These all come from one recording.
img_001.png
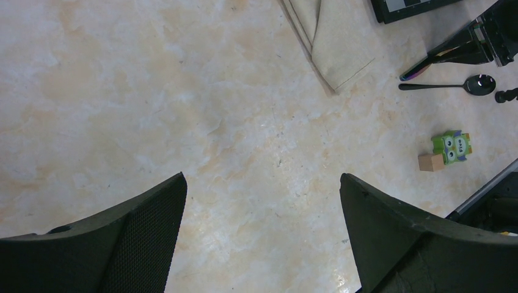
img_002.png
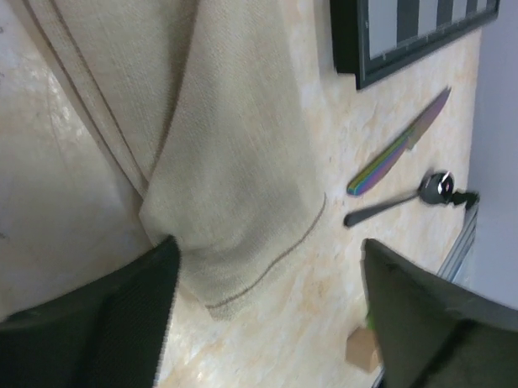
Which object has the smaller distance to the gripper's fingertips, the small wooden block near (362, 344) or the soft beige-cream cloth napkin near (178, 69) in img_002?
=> the soft beige-cream cloth napkin
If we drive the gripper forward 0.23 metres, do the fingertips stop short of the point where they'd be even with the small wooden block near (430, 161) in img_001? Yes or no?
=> no
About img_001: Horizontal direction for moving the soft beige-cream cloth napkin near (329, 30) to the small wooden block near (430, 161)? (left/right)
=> right
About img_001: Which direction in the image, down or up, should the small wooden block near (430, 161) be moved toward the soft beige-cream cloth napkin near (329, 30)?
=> up
